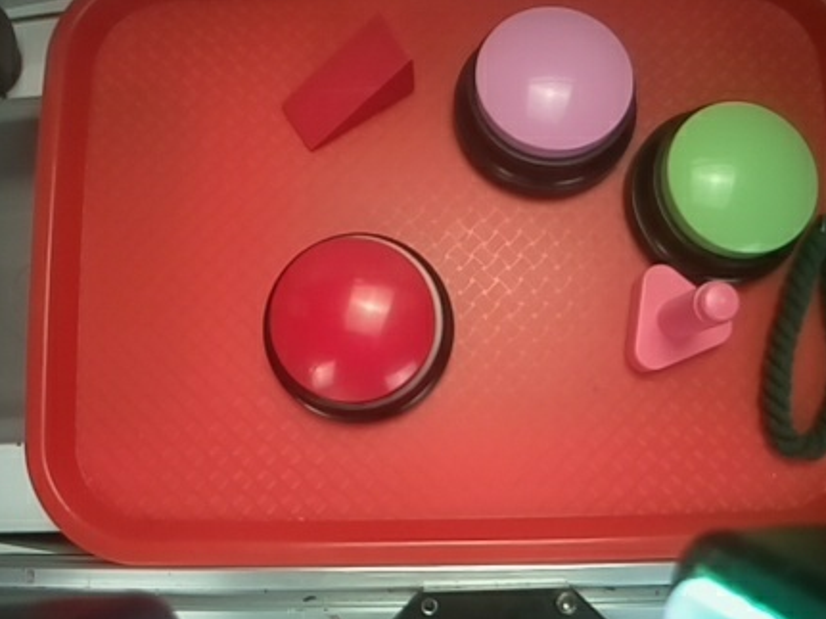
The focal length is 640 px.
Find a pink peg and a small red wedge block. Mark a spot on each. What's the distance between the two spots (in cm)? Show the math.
Pink peg: pixel (688, 317), depth ≈ 27.5 cm
Small red wedge block: pixel (347, 83), depth ≈ 29.1 cm
Gap in the image plane ≈ 18.9 cm
Depth gap = 29.1 - 27.5 = 1.6 cm
Distance = sqrt(gap in the image plane^2 + depth gap^2) = sqrt(18.9^2 + 1.6^2) = 19.0 cm
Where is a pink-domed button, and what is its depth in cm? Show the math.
Position in the image: (552, 87)
Edge pixels: (474, 83), (633, 83)
Span in pixels = 633 - 474 = 159 px
Real span ≈ 7.0 cm
Depth = focal length * real span / span in pixels = 640 * 7.0 / 159 = 28.2 cm
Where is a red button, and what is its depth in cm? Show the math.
Position in the image: (357, 320)
Edge pixels: (353, 234), (353, 414)
Span in pixels = 414 - 234 = 180 px
Real span ≈ 7.7 cm
Depth = focal length * real span / span in pixels = 640 * 7.7 / 180 = 27.4 cm
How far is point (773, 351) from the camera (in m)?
0.29
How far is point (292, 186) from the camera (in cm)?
30.2
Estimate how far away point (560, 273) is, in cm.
30.1
